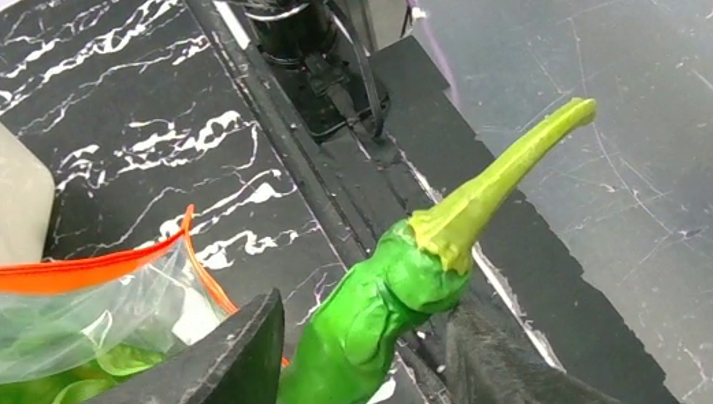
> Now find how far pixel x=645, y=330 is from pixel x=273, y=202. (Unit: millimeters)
274 millimeters.
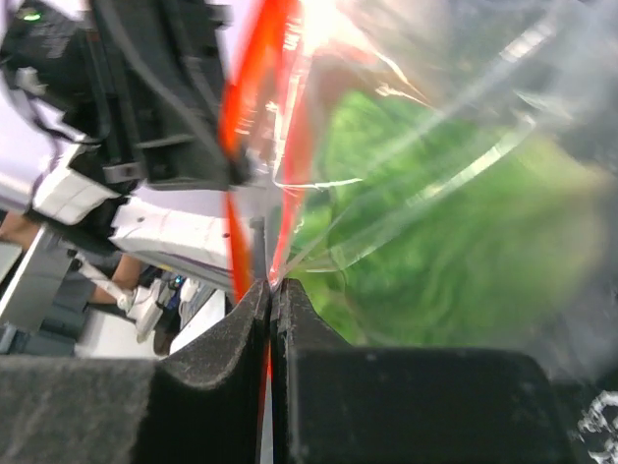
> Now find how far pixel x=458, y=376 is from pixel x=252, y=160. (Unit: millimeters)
161 millimeters.
